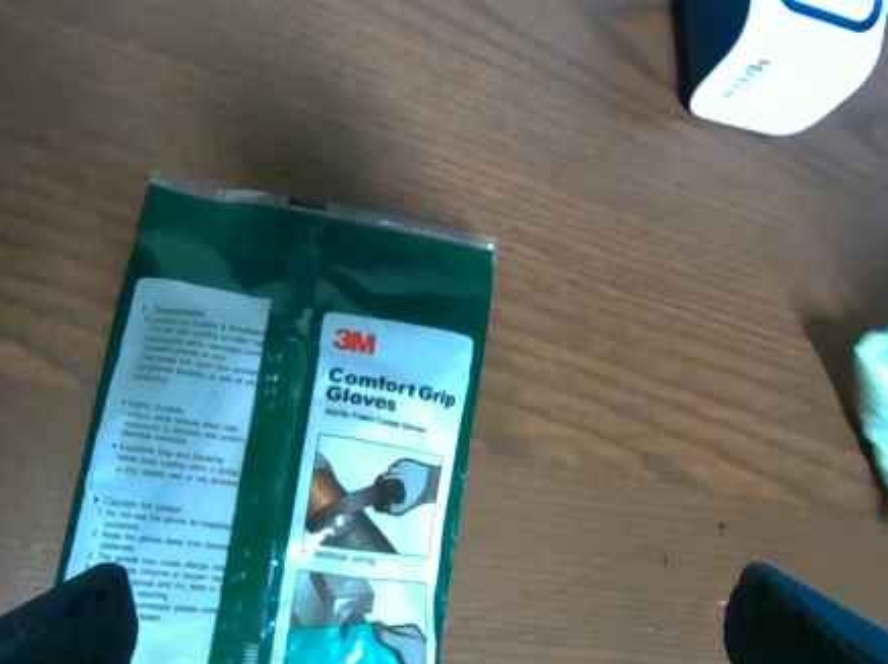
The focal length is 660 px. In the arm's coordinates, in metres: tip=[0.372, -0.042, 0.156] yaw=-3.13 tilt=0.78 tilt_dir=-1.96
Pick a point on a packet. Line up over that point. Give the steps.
Packet: pixel (273, 480)
Going straight down, the gripper lands at: (267, 560)
Error right in the picture ≈ -0.001 m
Error up in the picture ≈ 0.027 m
Picture right, in the arm's axes = (cos(yaw), sin(yaw)) = (cos(-3.13), sin(-3.13)) = (-1.000, -0.012)
Picture up, in the arm's axes = (-sin(yaw), cos(yaw)) = (0.012, -1.000)
Move = error right · picture right + error up · picture up = -0.001 · (-1.000, -0.012) + 0.027 · (0.012, -1.000) = (0.001, -0.027) m
Target = tip + move = (0.372, -0.042) + (0.001, -0.027) = (0.373, -0.069) m
Distance to move = √(0.001² + (-0.027)²) = 0.027 m
Lined up before moving (within 0.02 m)? 0.027 ≥ 0.02, so no
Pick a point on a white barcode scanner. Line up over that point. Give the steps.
White barcode scanner: pixel (779, 53)
Going straight down, the gripper lands at: (267, 560)
Error right in the picture ≈ 0.230 m
Error up in the picture ≈ 0.246 m
Picture right, in the arm's axes = (cos(yaw), sin(yaw)) = (cos(-3.13), sin(-3.13)) = (-1.000, -0.012)
Picture up, in the arm's axes = (-sin(yaw), cos(yaw)) = (0.012, -1.000)
Move = error right · picture right + error up · picture up = 0.230 · (-1.000, -0.012) + 0.246 · (0.012, -1.000) = (-0.227, -0.249) m
Target = tip + move = (0.372, -0.042) + (-0.227, -0.249) = (0.145, -0.291) m
Distance to move = √((-0.227)² + (-0.249)²) = 0.337 m
Lined up before moving (within 0.02 m)? 0.337 ≥ 0.02, so no
